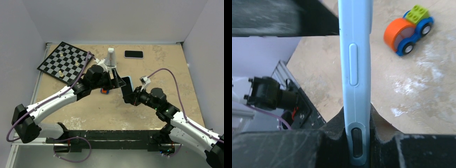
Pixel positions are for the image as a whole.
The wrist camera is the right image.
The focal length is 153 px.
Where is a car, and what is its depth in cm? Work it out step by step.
Position in the image: (407, 33)
Opposite edges: (398, 18), (419, 39)
Size in pixels = √((419 − 398)² + (39 − 18)²) = 30 px
Actual size ≈ 5.9 cm
Distance from the camera = focal length × actual size ÷ size in pixels = 153 × 5.9 ÷ 30 = 30.1 cm
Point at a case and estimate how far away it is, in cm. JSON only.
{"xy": [355, 63], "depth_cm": 6.3}
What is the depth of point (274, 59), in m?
0.69
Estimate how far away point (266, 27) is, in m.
0.07
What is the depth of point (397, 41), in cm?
29.6
